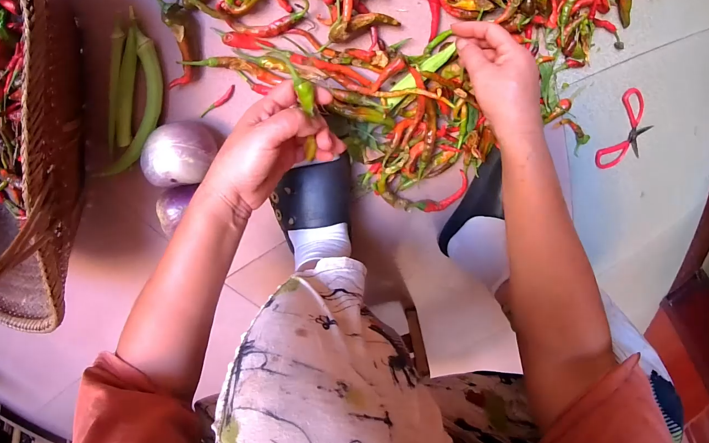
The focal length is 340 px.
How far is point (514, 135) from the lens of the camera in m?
0.25

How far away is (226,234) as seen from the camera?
0.27m

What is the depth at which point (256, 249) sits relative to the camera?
500 millimetres

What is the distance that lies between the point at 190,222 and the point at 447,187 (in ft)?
1.28

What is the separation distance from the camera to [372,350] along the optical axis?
18.4cm

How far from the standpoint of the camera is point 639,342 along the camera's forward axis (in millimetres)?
256

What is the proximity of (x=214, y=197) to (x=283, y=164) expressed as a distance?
0.256 feet

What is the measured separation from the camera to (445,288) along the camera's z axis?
212.3 centimetres

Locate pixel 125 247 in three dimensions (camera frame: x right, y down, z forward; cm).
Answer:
(-36.2, 3.3, 44.4)

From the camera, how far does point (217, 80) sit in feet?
1.09

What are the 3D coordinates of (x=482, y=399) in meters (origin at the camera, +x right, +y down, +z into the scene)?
(0.153, 0.213, 0.345)

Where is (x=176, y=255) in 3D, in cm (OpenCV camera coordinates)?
(-14.5, 2.5, 24.8)

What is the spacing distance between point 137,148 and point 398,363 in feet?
1.18

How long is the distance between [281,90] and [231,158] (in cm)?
7.7

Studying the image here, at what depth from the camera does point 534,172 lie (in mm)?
248

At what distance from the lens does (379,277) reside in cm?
69.2
